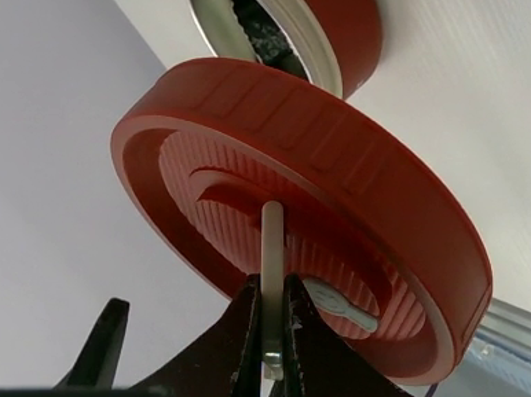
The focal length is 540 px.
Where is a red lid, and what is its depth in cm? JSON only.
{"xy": [227, 136], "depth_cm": 11.2}
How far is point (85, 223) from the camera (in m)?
0.742
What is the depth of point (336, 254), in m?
0.141
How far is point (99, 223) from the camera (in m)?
0.749
